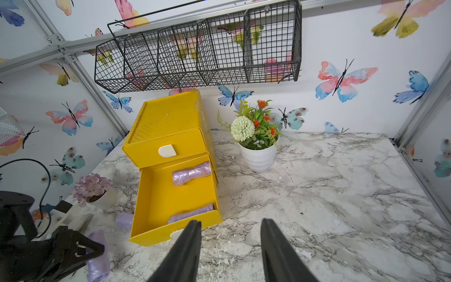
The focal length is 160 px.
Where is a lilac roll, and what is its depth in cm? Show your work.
Pixel: (201, 170)
Edges: (172, 180), (210, 168)
Size in pixels = √((210 − 172)² + (180 − 168)²) = 40 px
Real size ≈ 10.2 cm
Depth = focal length × real size ÷ size in pixels = 160 × 10.2 ÷ 40 = 40.8 cm
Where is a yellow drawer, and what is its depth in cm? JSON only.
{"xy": [163, 200], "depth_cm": 41.4}
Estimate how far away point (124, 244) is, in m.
0.43
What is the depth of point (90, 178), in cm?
47.6
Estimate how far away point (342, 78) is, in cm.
46.2
